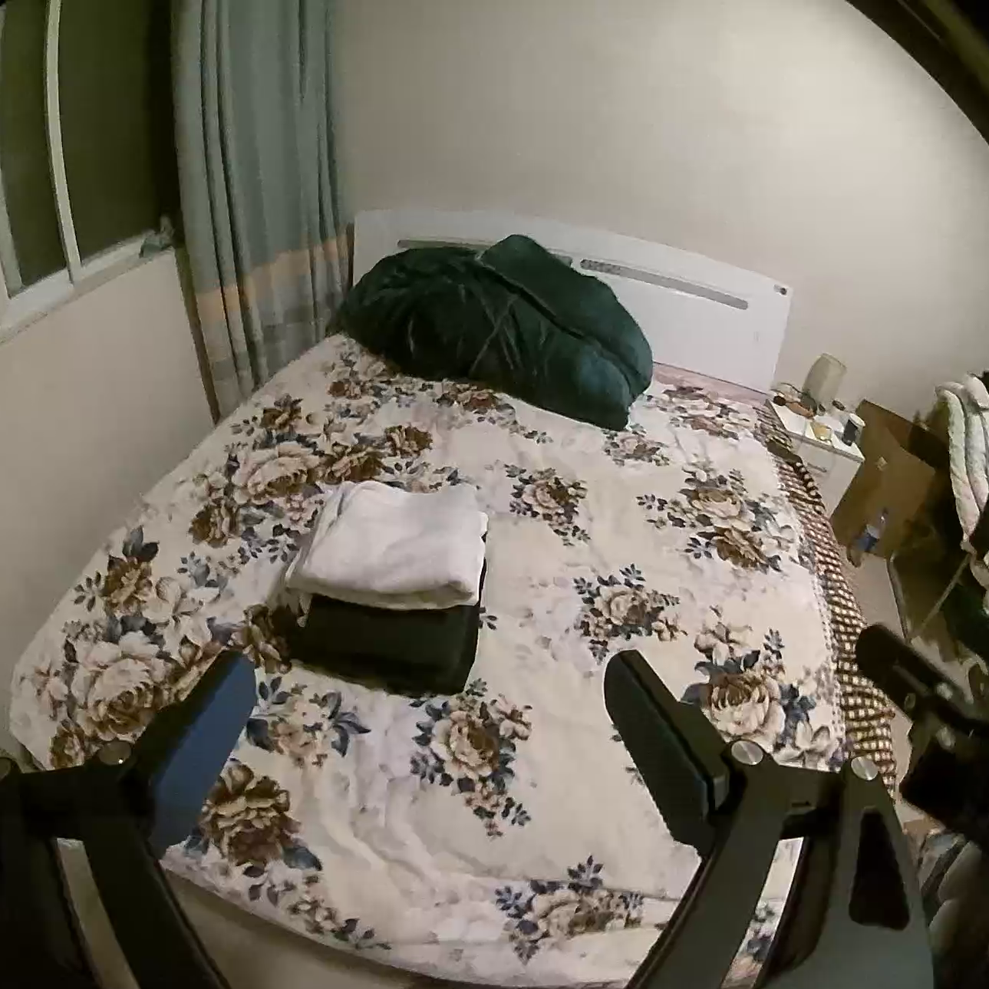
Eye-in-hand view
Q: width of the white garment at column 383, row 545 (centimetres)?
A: 26 centimetres
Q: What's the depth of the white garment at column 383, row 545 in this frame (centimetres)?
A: 65 centimetres
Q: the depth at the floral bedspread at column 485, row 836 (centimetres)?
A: 54 centimetres
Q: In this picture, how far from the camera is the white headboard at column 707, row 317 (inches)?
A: 58 inches
